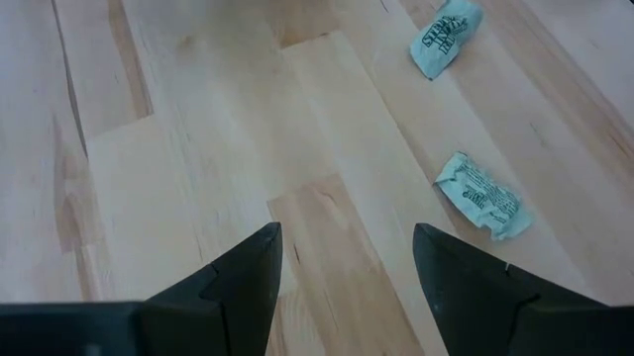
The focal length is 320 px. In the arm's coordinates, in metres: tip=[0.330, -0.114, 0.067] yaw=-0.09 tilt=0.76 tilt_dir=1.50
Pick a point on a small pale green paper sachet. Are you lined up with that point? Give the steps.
Small pale green paper sachet: at (434, 47)
Going straight down, the gripper lands at: (342, 264)
Offset right in the image ≈ 0.060 m
Offset up in the image ≈ 0.128 m
Image right, in the arm's axes = (cos(yaw), sin(yaw)) = (cos(-0.09), sin(-0.09)) = (0.996, -0.090)
Image up, in the arm's axes = (-sin(yaw), cos(yaw)) = (0.090, 0.996)
Move = offset right · image right + offset up · image up = 0.060 · (0.996, -0.090) + 0.128 · (0.090, 0.996) = (0.071, 0.122) m
Target = tip + move = (0.330, -0.114) + (0.071, 0.122) = (0.401, 0.008) m
Distance to move = √(0.071² + 0.122²) = 0.141 m
Lined up (within 0.02 m)? 0.141 ≥ 0.02, so no
